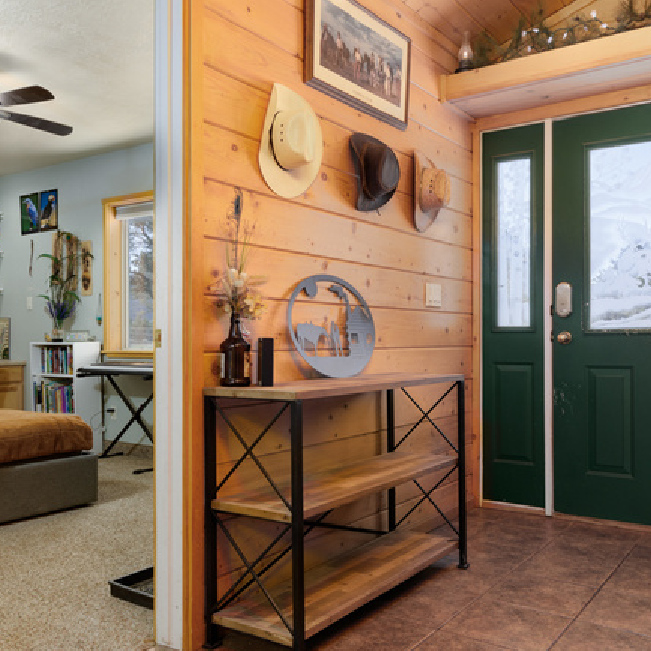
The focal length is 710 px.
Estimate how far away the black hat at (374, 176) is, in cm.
291.9
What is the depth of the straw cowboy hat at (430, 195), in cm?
338.9
